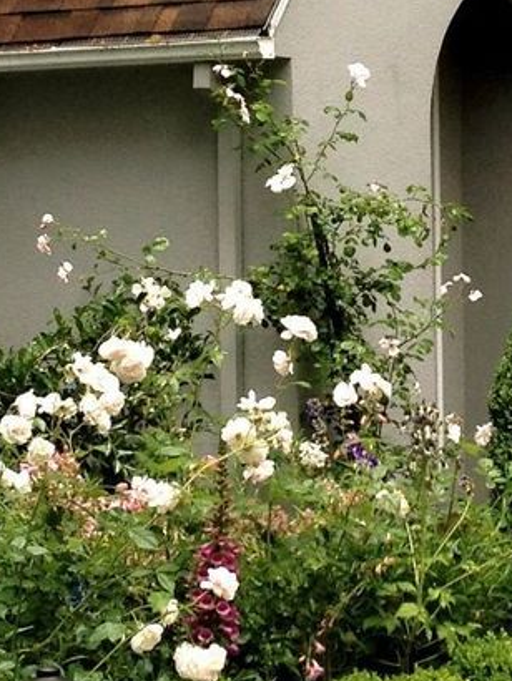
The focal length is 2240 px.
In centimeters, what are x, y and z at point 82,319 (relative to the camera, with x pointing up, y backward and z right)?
(9, -961, -74)

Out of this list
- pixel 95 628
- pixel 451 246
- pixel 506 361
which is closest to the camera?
pixel 95 628

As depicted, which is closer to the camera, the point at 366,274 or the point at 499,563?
the point at 499,563

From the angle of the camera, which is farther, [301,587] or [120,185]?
[120,185]

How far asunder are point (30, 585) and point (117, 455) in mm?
1465

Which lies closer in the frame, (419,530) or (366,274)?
(419,530)

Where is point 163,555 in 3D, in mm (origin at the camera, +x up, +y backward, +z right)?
(-638, -6747, -273)

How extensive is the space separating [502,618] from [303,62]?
2.75 metres

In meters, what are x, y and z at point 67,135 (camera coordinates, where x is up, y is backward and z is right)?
(0.96, -10.47, -0.88)

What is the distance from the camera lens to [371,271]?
32.2ft

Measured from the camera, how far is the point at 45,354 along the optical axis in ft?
31.2

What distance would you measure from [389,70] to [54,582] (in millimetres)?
4375

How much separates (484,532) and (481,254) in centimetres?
440

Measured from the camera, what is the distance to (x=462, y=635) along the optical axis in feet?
25.2

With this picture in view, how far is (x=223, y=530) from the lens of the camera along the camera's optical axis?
23.1ft

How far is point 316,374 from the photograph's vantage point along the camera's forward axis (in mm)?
9761

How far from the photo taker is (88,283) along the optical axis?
9.53m

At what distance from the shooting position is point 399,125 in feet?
33.8

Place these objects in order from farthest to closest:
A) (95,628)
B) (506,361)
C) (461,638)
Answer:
1. (506,361)
2. (461,638)
3. (95,628)

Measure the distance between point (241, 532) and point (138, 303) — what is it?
95.5 inches

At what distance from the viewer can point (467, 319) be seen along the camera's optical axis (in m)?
12.3

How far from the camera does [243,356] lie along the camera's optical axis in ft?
32.7

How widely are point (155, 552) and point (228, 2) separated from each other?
347 cm
